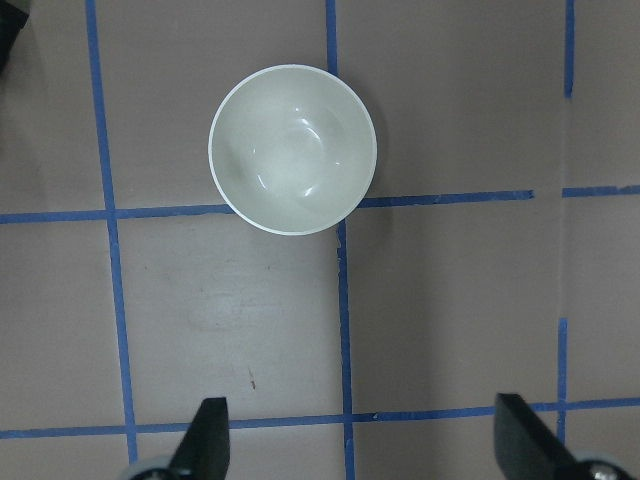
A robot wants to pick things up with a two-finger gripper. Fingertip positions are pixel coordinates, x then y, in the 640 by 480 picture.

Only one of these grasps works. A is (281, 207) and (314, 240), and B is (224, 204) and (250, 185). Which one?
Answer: B

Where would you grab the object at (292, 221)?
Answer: [[208, 188], [252, 181]]

